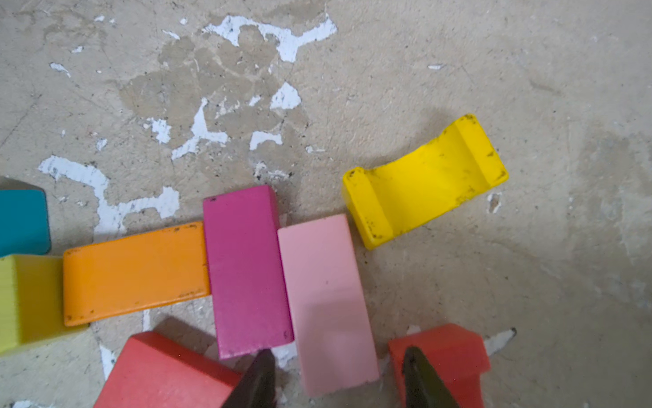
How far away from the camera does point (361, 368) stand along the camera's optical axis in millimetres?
113

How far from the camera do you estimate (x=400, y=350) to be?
0.12 metres

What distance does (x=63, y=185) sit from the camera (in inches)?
5.80

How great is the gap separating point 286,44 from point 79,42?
0.11 meters

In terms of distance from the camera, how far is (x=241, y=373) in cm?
12.9

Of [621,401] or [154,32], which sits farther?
[154,32]

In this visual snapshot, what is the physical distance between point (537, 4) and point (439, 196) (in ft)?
0.40

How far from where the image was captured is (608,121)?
14.1 cm

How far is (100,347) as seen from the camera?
132mm

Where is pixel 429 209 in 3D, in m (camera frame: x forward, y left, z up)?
(0.126, -0.044, -0.002)

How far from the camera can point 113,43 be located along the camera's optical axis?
161 millimetres

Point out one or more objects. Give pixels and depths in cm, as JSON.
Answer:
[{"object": "orange brick", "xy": [132, 272], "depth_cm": 12.3}, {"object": "yellow arch", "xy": [423, 179], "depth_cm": 12.8}, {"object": "red arch", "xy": [456, 355], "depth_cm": 9.9}, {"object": "pink brick", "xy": [327, 291], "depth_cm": 12.0}, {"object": "red block", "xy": [160, 392], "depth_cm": 11.5}, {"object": "magenta brick", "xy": [246, 267], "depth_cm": 12.3}]

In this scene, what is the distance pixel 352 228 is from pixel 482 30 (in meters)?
0.12

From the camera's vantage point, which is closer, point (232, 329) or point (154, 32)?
point (232, 329)

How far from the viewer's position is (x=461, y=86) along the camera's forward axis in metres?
0.15

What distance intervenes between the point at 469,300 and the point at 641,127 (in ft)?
0.39

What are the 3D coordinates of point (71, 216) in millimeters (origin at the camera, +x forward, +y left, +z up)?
(144, 118, -5)
